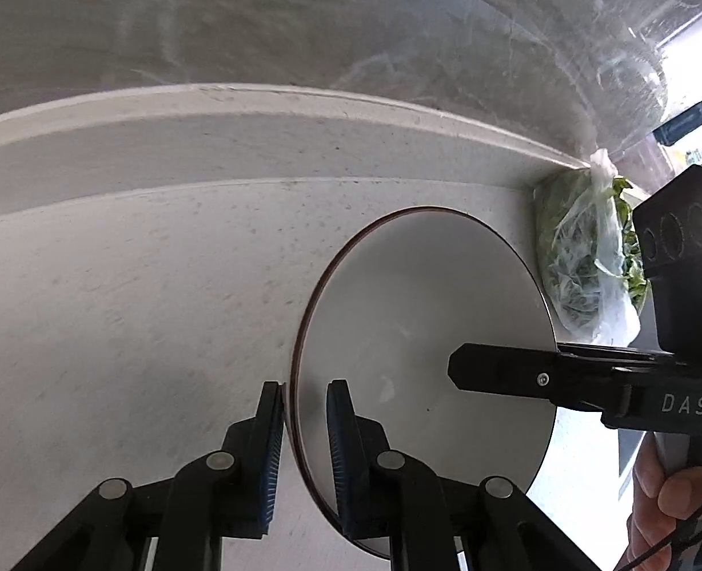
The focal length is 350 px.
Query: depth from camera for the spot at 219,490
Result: About 6.3 centimetres.
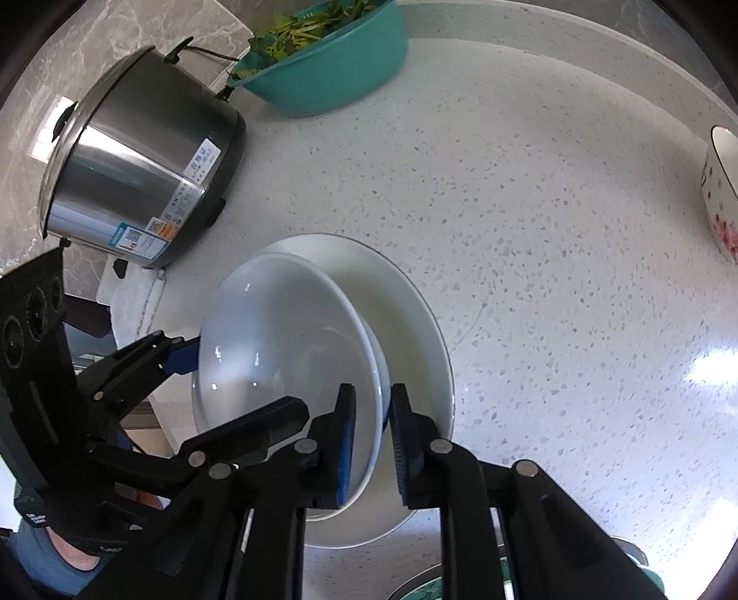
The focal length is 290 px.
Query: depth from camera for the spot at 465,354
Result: About 13.7 centimetres.
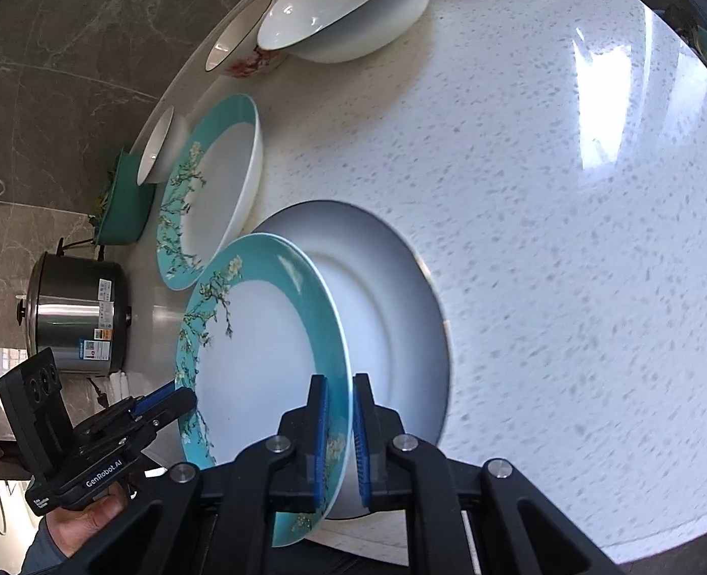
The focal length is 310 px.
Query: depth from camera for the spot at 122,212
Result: About 39.6 centimetres.
